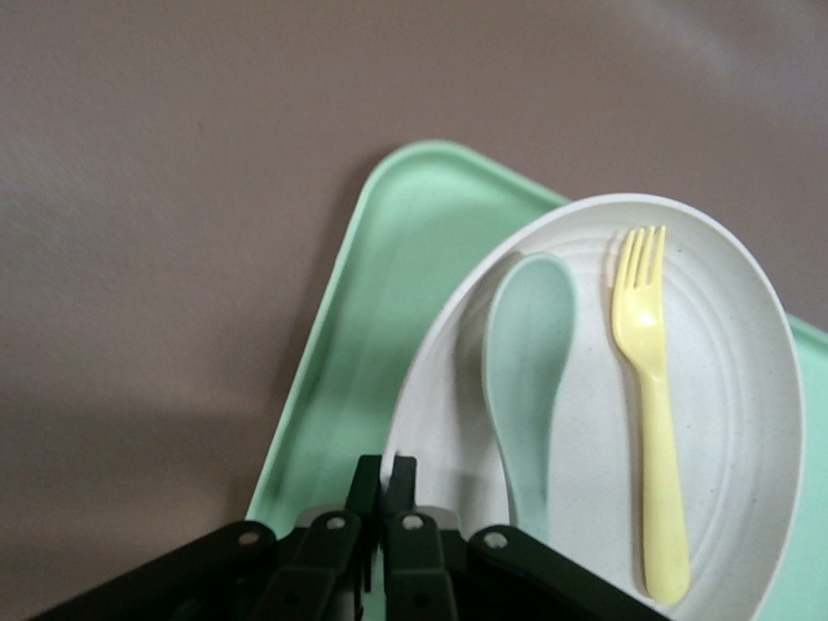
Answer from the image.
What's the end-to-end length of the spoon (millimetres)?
86
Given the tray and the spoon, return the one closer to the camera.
spoon
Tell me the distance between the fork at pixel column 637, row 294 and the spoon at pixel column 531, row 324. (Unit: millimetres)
49
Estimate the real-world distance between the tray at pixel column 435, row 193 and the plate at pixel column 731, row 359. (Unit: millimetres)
144
